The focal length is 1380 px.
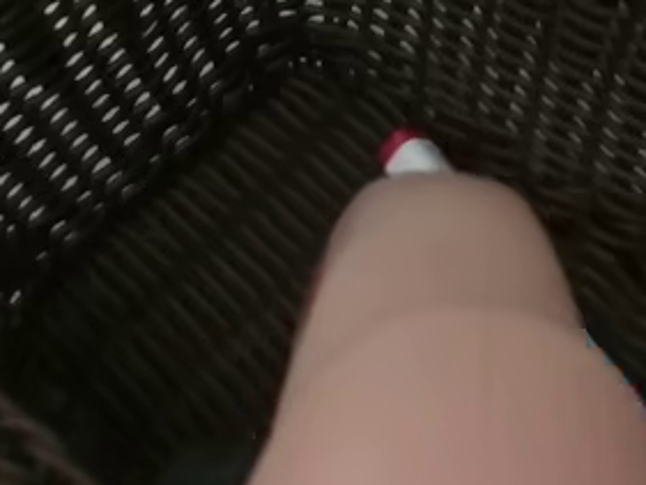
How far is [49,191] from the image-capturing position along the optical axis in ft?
1.241

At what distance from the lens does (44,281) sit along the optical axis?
38.7 centimetres

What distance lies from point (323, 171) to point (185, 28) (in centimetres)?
5.8

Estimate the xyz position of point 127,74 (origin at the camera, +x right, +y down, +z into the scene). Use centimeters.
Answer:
(-5.3, -4.6, 37.9)

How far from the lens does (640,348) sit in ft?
1.236

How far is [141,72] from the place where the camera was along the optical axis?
15.08 inches

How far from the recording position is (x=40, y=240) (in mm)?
382

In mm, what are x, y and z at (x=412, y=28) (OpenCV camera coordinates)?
(26, -62, 396)

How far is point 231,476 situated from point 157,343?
27.7cm

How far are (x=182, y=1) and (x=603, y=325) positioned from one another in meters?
0.147

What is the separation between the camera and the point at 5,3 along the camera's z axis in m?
0.341

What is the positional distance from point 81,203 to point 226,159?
46 millimetres

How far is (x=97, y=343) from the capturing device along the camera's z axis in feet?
1.253

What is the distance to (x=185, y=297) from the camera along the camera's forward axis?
1.272 ft

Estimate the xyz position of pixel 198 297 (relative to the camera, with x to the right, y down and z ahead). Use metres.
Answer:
(-0.034, 0.015, 0.388)

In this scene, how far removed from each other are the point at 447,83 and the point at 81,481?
181 mm

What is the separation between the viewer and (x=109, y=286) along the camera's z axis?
1.278 ft
